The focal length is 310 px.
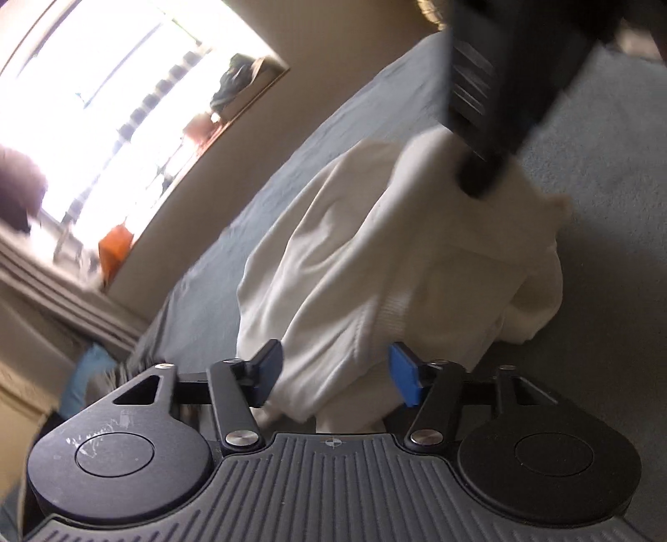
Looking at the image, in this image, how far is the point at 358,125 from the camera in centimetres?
61.2

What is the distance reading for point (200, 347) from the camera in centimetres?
53.3

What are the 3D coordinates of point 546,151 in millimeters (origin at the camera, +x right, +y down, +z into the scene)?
(223, -127, 248)

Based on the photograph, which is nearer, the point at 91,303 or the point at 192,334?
the point at 192,334

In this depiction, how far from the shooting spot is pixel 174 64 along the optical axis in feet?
4.555

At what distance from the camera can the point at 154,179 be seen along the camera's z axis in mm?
1686

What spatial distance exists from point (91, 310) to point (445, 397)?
5.145ft

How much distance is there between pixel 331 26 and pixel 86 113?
1.547 metres

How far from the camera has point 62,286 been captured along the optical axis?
1.050 metres

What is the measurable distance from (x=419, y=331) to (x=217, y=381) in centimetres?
9.1

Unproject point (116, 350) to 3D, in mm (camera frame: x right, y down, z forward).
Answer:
(-964, 343, 1151)

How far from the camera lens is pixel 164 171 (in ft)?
5.519

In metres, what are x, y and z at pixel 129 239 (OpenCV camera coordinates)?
(-1.033, -0.181, 1.378)

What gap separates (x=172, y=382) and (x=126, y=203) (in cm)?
210.6

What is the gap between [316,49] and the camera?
113.8 centimetres

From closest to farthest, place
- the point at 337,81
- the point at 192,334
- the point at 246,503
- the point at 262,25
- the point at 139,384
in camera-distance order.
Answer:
1. the point at 246,503
2. the point at 139,384
3. the point at 192,334
4. the point at 262,25
5. the point at 337,81

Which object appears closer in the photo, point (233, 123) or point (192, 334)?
point (192, 334)

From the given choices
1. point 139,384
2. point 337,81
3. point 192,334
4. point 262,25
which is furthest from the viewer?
point 337,81

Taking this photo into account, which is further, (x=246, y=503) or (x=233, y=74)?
(x=233, y=74)

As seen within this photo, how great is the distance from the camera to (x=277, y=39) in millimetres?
1070

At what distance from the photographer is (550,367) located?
15.6 centimetres

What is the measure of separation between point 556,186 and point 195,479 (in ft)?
1.030

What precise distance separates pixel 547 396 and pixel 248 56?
5.752 ft
